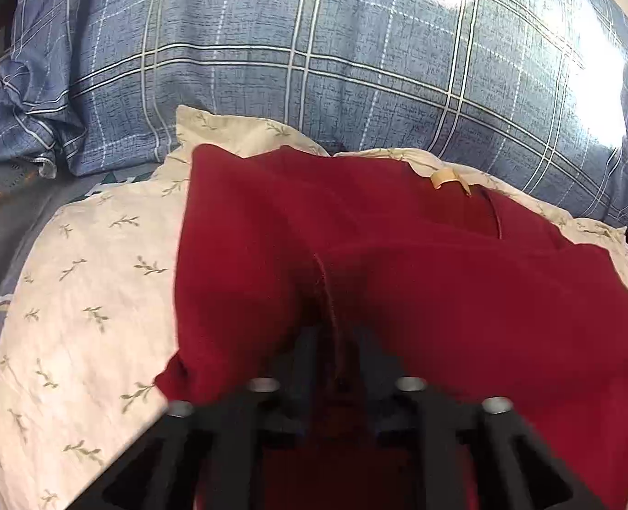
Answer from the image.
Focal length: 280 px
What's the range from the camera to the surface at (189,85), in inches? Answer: 8.0 in, roughly.
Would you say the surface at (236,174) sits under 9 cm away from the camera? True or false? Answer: false
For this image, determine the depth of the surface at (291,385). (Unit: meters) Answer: I'd say 0.075 m.
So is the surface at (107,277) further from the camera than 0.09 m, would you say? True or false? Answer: true
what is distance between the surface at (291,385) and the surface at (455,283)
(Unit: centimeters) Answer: approx 11.3 cm
